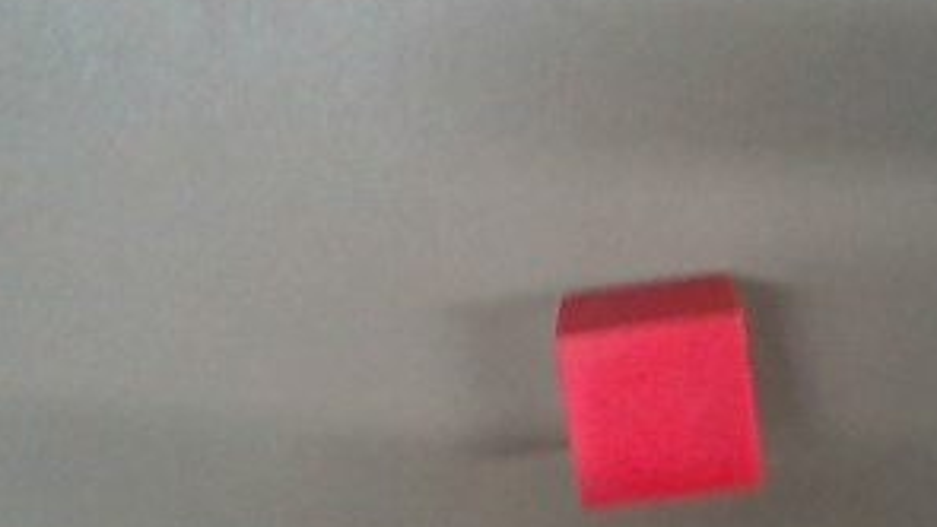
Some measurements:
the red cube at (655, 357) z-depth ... 225 mm
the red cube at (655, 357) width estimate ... 34 mm
